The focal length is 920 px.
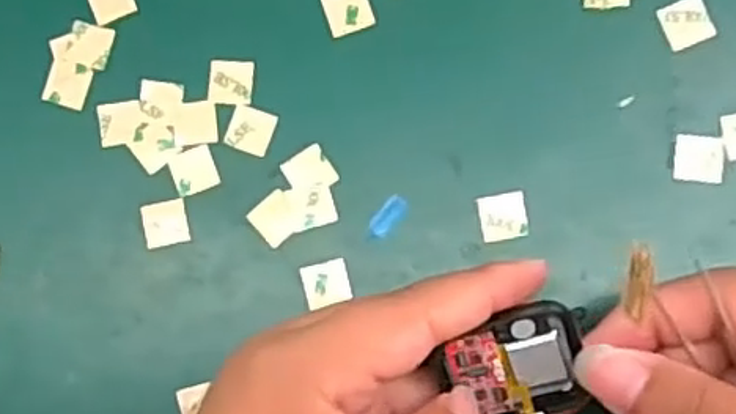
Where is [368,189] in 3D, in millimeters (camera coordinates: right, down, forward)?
(-1, -6, 328)

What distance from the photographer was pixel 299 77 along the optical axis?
0.33 metres

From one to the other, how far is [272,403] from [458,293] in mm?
62

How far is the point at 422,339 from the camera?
0.26 metres

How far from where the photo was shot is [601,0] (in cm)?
33.8

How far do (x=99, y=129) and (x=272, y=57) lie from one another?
0.219ft

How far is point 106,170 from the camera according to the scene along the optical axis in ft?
1.06

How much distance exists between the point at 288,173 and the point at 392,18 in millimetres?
66

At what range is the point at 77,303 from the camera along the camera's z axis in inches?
12.43

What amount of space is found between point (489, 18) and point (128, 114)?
0.430ft

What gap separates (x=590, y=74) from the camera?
1.098 feet

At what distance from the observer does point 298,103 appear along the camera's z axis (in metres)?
0.33

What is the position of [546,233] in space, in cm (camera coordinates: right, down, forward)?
(5.9, 1.0, 32.6)

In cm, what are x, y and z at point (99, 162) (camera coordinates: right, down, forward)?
(-9.6, -1.6, 32.4)

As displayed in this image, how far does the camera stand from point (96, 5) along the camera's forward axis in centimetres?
33.2

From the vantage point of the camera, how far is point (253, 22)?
0.33 metres

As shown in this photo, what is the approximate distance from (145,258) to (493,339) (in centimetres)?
12.4

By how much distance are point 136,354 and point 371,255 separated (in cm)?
8.9
